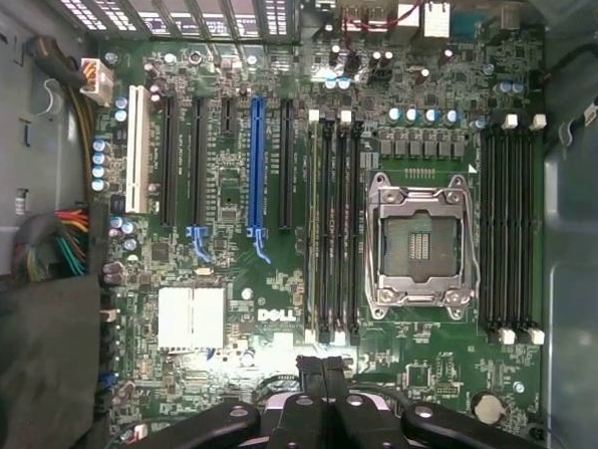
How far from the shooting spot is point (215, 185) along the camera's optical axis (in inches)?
11.02

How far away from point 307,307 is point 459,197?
0.13 metres

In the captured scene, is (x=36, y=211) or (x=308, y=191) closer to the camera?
(x=36, y=211)

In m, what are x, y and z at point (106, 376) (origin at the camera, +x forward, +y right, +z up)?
(0.271, -0.132, -0.104)

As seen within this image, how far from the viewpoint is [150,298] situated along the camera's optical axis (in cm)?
27.8

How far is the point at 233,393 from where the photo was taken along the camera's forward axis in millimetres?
278

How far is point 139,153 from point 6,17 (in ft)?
0.32

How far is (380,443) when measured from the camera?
0.08 m

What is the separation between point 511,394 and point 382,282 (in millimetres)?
125

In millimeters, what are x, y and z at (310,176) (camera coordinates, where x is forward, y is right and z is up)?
(279, 8, 34)

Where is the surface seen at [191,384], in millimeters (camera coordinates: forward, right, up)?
(278, -76, -112)

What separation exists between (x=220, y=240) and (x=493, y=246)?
7.66 inches

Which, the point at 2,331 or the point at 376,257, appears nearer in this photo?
the point at 2,331

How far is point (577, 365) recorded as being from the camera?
249mm

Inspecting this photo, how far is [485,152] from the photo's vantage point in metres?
0.28

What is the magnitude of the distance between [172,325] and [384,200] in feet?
0.55

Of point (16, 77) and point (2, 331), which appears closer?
point (2, 331)

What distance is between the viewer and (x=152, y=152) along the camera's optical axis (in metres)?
0.28

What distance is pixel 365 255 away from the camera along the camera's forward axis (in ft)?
0.91

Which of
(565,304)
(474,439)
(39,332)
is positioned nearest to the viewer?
(474,439)

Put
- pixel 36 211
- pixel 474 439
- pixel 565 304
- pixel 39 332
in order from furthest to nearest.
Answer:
pixel 565 304 → pixel 36 211 → pixel 39 332 → pixel 474 439

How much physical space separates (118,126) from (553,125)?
0.31 m

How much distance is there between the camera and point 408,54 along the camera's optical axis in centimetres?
28.3
